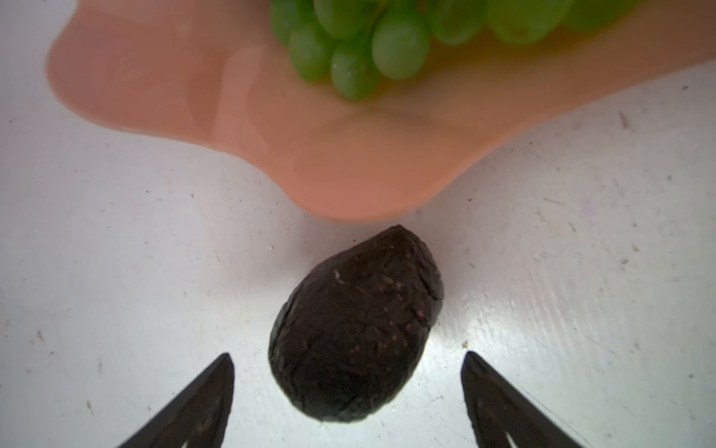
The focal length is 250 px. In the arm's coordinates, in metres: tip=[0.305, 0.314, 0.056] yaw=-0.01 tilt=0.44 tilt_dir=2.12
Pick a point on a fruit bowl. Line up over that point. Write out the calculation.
Fruit bowl: pixel (177, 69)
Spot straight below the gripper: (342, 366)
Error right in the image ~ -0.063 m
Error up in the image ~ 0.104 m
Image right, in the arm's axes = (cos(yaw), sin(yaw)) = (cos(-0.01), sin(-0.01)) = (1.000, -0.010)
Image up, in the arm's axes = (-sin(yaw), cos(yaw)) = (0.010, 1.000)
Move = error right * image right + error up * image up = -0.063 * (1.000, -0.010) + 0.104 * (0.010, 1.000) = (-0.062, 0.105) m
Goal = tip + move = (0.305, 0.314) + (-0.062, 0.105) = (0.243, 0.419) m
Distance to move = sqrt((-0.062)**2 + 0.105**2) = 0.122 m
Lined up to begin with (within 0.02 m)? 0.122 >= 0.02, so no
